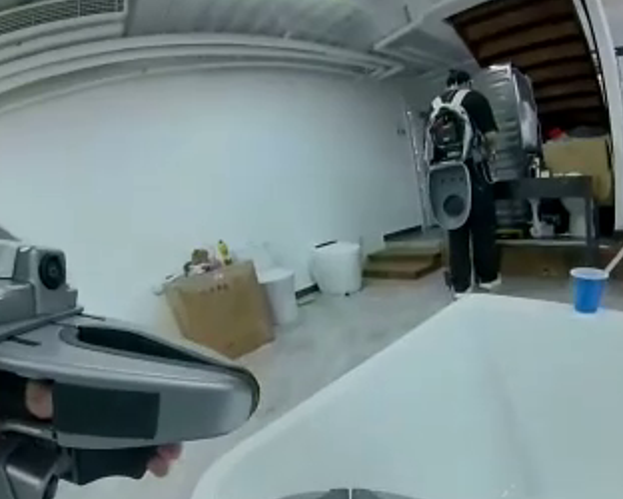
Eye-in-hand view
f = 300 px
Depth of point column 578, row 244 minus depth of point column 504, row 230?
About -0.68 metres.
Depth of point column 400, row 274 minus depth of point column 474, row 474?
About 2.71 metres.
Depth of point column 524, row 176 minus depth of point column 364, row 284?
About -0.75 metres.
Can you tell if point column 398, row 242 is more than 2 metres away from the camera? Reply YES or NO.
YES.
